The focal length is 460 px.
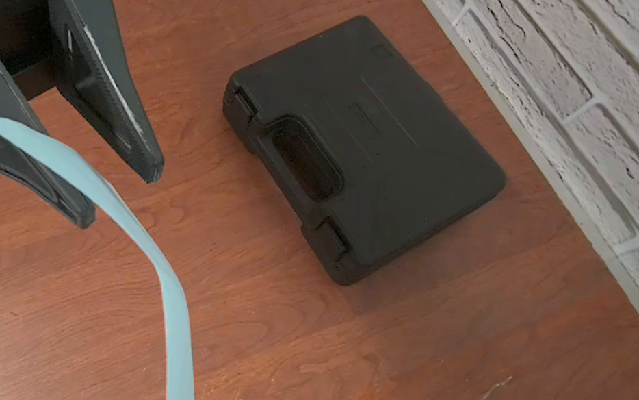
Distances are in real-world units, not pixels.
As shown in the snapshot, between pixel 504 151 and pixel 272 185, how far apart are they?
10.86 inches

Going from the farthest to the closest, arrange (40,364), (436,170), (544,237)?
(544,237) > (436,170) > (40,364)

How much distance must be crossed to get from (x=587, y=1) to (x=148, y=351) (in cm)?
54.8

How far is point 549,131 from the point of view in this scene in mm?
644

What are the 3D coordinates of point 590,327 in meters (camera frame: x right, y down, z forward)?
(0.253, 0.119, 0.563)

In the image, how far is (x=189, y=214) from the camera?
47.4 cm

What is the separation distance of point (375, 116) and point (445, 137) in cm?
7.0

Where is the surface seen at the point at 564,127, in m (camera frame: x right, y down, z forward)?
(0.256, -0.075, 0.631)

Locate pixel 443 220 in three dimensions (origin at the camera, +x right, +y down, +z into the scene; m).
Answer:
(0.105, 0.018, 0.482)

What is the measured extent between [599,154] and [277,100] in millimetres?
353

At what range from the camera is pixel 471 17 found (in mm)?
690

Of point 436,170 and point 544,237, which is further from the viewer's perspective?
point 544,237

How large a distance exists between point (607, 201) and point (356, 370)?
335 millimetres

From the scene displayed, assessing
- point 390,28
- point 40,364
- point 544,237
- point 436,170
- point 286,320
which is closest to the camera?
point 40,364

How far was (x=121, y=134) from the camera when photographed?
16.1 cm

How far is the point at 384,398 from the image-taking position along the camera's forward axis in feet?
1.524

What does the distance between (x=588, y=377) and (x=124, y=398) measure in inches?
17.51

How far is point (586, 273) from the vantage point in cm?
58.8

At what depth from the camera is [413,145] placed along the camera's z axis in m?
0.503

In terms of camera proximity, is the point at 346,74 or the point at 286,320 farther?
the point at 346,74

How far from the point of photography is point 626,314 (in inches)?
22.93

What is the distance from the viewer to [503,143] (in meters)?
0.628

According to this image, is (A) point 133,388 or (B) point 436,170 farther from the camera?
(B) point 436,170
